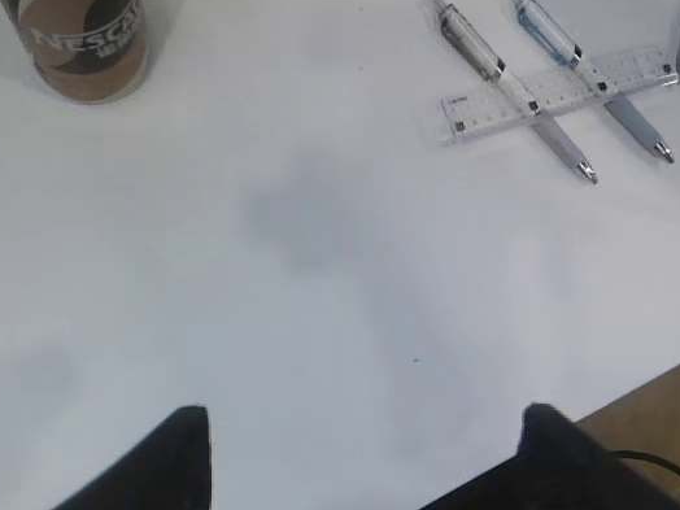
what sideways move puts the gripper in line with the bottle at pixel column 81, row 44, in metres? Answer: left 0.121
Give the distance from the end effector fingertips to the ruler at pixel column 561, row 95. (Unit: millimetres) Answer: 334
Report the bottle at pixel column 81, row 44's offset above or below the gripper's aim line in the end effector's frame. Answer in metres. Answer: up 0.069
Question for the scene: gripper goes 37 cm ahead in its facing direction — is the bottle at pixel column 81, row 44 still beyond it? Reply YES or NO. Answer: NO
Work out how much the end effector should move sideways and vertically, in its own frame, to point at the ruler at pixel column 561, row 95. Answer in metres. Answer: right 0.123, up 0.039
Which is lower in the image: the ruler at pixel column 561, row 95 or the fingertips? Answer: the fingertips
